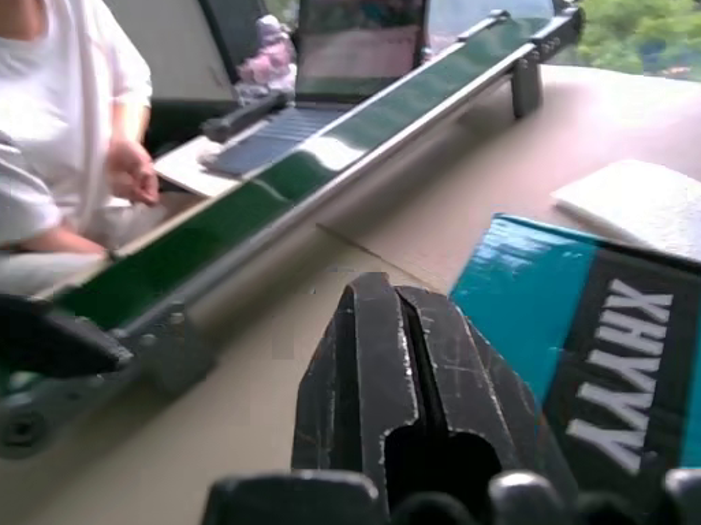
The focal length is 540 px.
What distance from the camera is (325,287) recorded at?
405 millimetres

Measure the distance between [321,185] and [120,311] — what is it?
0.172 metres

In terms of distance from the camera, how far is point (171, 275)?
358 mm

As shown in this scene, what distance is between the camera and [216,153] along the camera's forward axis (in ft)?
2.951

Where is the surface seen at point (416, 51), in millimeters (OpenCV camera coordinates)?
(97, -309, 793)

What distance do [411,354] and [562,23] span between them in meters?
0.599

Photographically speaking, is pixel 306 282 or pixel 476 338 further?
pixel 306 282

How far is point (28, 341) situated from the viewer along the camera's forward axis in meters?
0.218

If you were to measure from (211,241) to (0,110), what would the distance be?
2.211 ft

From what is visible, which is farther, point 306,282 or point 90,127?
point 90,127

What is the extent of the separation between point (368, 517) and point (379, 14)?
0.905m

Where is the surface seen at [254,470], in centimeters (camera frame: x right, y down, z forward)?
(-5.0, 11.0, 28.3)

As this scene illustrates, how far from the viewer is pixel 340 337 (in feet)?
0.242

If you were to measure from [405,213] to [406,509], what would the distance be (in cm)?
41.6

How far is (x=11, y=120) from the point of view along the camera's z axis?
0.838 m

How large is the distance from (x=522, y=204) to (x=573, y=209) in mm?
42

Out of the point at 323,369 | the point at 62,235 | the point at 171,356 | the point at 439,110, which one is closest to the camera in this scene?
the point at 323,369

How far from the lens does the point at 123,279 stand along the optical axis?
362 mm

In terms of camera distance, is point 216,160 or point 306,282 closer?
point 306,282

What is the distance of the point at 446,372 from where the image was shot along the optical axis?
2.68 inches

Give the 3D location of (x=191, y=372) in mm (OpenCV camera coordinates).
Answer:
(-105, 73, 356)

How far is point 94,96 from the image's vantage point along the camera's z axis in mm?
900

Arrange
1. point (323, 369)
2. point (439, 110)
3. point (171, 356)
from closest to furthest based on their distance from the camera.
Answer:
point (323, 369)
point (171, 356)
point (439, 110)
